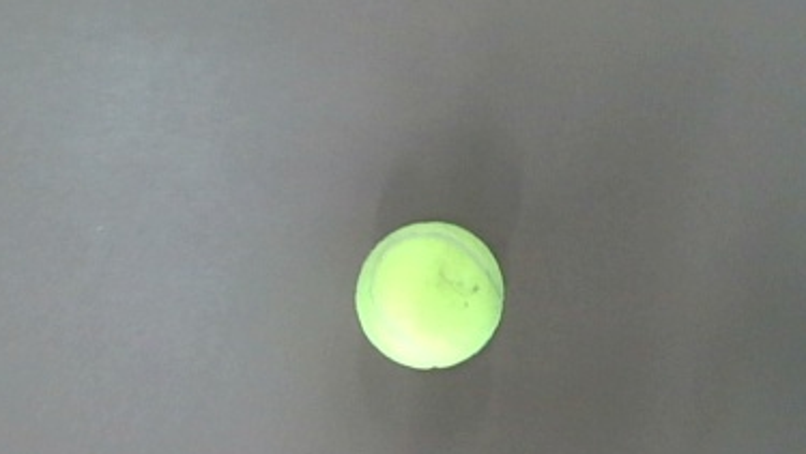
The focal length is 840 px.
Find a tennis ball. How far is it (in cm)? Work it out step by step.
Location: (428, 289)
Endpoints: (428, 222), (428, 369)
Size in pixels = 369 - 222 = 147 px
Actual size ≈ 6.3 cm
Distance from the camera = focal length × actual size / size in pixels = 840 × 6.3 / 147 = 36.0 cm
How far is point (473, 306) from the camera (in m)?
0.354
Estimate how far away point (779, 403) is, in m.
0.412
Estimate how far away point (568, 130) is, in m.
0.392
